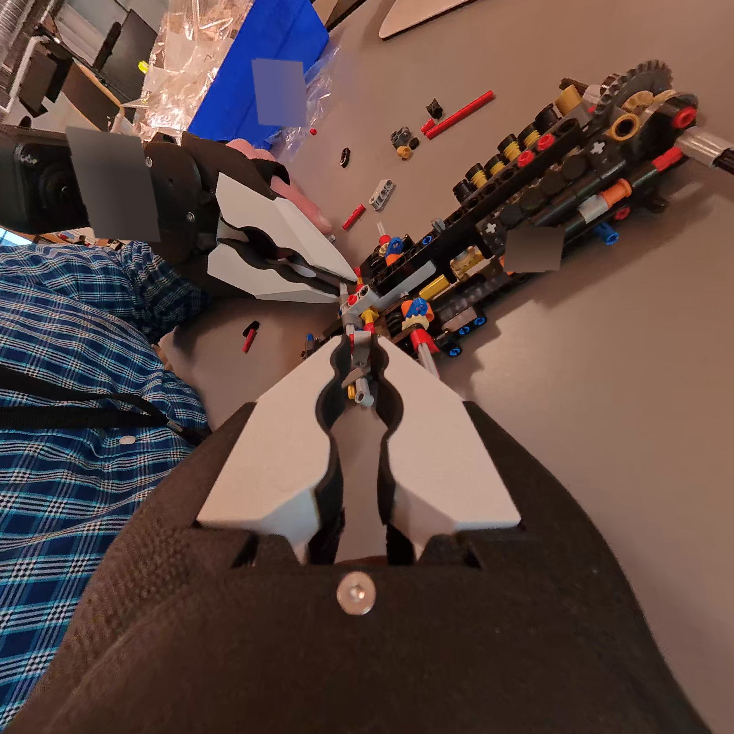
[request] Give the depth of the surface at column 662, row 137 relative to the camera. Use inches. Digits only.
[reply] 5
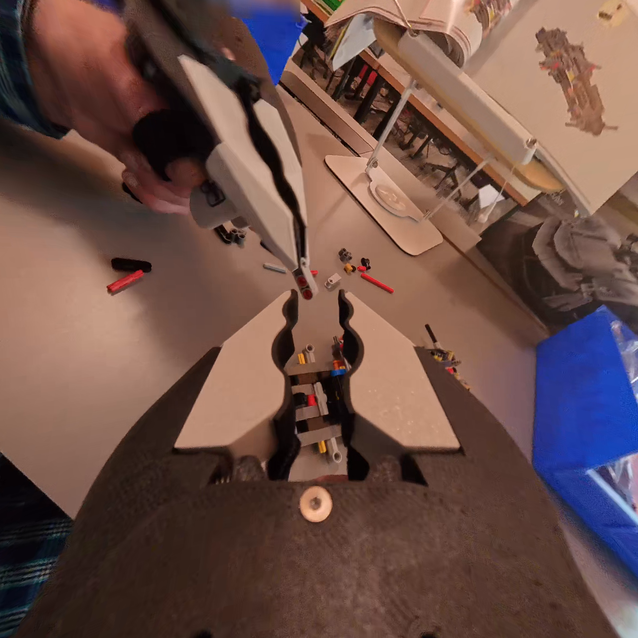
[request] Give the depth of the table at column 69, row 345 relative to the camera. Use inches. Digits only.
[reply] 6
